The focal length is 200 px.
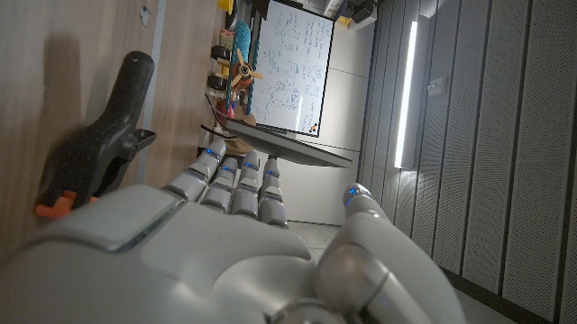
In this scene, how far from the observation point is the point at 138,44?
192mm

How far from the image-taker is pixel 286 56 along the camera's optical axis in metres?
2.079

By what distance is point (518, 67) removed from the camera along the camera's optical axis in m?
1.135

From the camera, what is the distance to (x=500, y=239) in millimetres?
1116

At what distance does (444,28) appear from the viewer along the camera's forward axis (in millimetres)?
1609

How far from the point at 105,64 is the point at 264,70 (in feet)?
6.798

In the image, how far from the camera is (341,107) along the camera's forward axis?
240.8cm

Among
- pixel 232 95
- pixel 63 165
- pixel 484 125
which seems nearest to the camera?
pixel 63 165

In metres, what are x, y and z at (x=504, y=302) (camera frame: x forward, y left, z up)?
(1.068, -1.174, -0.672)

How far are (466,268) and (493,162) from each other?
628 millimetres

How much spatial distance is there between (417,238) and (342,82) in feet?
5.636

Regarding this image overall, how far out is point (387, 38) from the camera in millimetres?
2262

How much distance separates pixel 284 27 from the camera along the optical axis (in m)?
2.068

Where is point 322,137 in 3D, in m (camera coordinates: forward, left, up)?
(2.373, -0.449, 0.326)

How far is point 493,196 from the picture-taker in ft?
3.848

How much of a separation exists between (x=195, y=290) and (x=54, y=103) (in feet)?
0.477

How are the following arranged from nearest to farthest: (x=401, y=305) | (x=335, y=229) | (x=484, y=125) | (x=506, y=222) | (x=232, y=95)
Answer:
(x=401, y=305) < (x=232, y=95) < (x=506, y=222) < (x=484, y=125) < (x=335, y=229)

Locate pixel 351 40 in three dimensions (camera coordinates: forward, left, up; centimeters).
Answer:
(242.1, -80.6, 141.3)

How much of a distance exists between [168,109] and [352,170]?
93.52 inches

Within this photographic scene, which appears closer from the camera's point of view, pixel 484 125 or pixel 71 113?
pixel 71 113

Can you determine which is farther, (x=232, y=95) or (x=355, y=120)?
(x=355, y=120)

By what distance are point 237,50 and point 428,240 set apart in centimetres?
173.2
